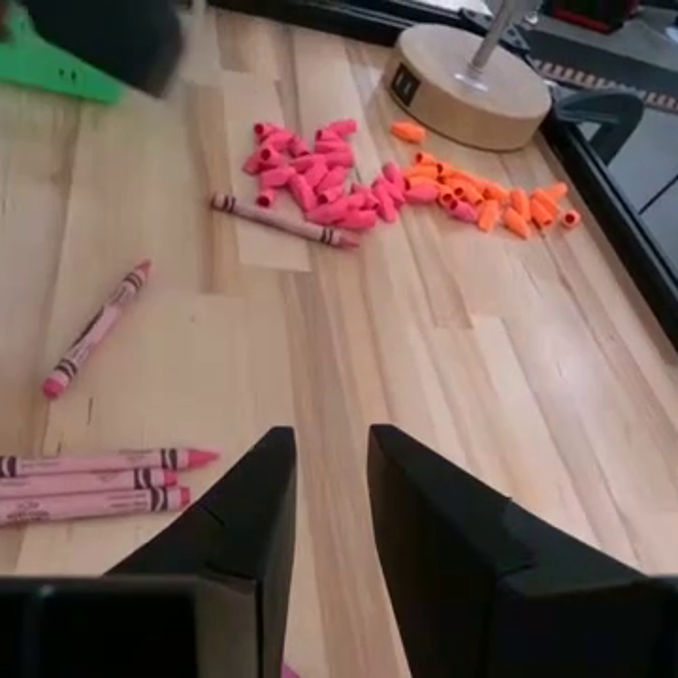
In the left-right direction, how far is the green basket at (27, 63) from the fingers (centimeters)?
Around 16.4 cm to the left.

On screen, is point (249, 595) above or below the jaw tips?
In the photo, point (249, 595) is below the jaw tips.

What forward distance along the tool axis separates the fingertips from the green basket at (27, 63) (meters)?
0.305 m more.

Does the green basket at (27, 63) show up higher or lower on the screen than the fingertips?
In the picture, the green basket at (27, 63) appears higher than the fingertips.

